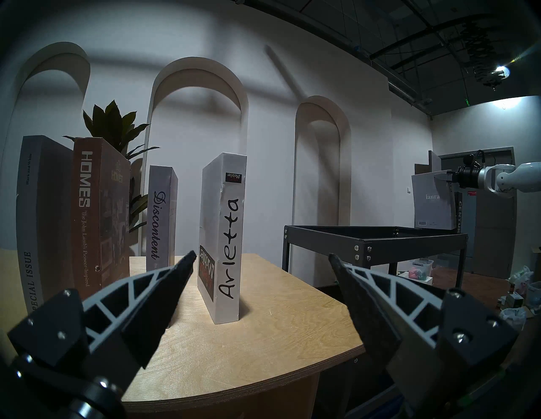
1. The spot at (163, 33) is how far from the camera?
1.4 meters.
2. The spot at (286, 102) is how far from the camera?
1.9 meters.
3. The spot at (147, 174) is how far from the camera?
1.6 meters.
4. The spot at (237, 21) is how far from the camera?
1.7 meters.
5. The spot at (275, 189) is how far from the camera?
1.9 meters.
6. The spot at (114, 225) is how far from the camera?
0.3 meters.
